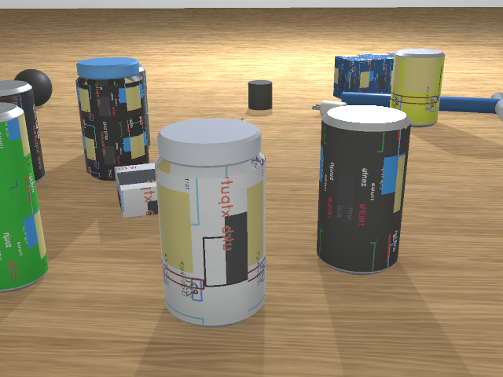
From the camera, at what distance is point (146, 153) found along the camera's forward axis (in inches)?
25.54

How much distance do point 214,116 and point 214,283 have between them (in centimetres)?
59.9

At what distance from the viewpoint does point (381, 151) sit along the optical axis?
1.286ft

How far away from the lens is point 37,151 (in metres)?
0.620

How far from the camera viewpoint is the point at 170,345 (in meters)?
0.352

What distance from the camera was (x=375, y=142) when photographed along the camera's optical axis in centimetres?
38.9

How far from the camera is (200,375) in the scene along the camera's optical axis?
1.067 feet

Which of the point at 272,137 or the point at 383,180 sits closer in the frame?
the point at 383,180

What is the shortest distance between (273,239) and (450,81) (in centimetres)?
87.2

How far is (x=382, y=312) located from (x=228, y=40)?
173.2cm

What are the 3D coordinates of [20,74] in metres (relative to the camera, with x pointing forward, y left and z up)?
(0.968, 0.406, 0.200)

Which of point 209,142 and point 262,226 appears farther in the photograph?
point 262,226

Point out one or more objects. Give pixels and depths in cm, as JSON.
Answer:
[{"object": "jar", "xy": [212, 220], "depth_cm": 33.4}, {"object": "can", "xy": [417, 85], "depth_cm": 81.9}]

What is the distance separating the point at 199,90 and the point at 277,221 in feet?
2.157

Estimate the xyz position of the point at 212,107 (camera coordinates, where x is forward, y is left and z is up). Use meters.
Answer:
(0.981, 0.069, 0.143)

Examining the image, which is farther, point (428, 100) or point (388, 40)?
point (388, 40)

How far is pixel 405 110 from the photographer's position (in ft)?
2.751

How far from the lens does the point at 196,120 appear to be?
1.224 ft
